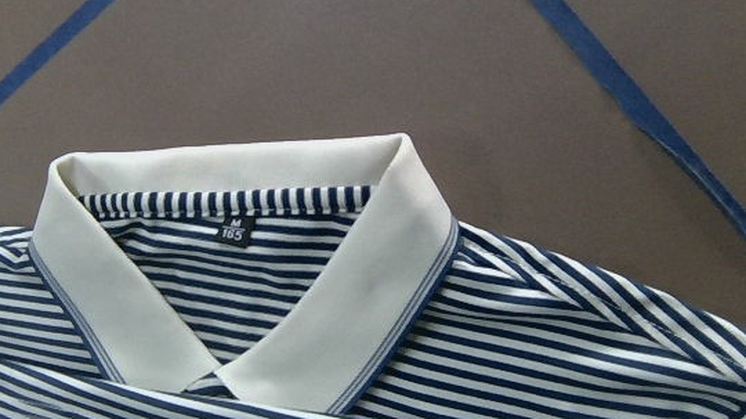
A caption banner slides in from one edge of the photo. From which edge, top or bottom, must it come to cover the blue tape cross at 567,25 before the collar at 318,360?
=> top
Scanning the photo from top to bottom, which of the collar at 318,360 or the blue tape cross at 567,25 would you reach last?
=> the collar
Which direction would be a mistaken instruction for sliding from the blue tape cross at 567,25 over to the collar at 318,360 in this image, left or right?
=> right
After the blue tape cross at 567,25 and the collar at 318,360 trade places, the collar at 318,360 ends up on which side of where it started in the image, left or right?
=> right
